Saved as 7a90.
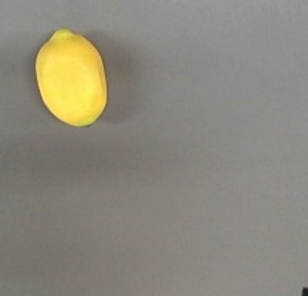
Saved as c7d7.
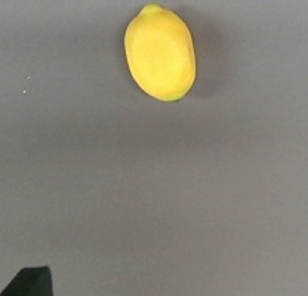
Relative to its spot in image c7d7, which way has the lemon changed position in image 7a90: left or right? left
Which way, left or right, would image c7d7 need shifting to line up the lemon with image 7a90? left
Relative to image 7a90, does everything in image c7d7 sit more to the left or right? right
